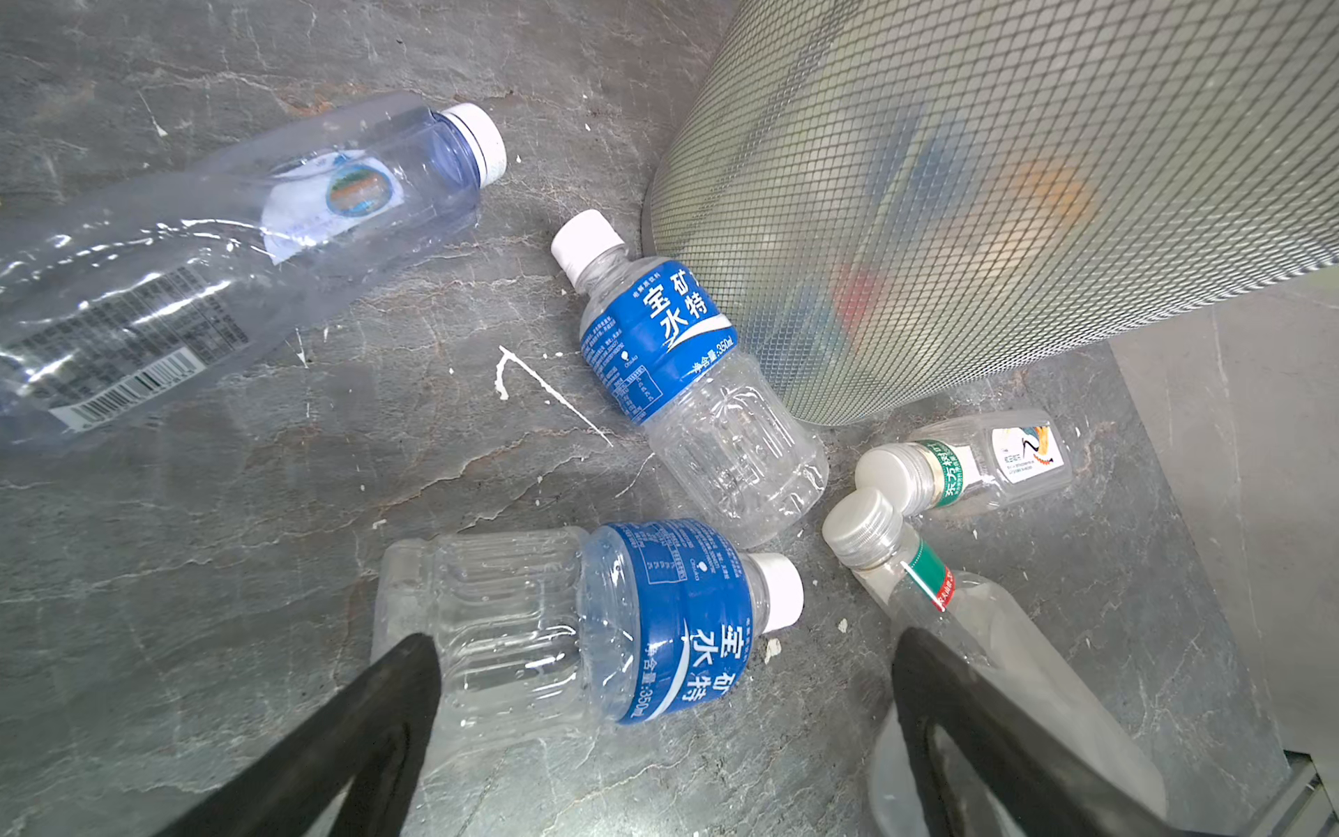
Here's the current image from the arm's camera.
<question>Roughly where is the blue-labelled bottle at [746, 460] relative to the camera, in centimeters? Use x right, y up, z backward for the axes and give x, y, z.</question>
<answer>(3.3, -2.5, -20.1)</answer>
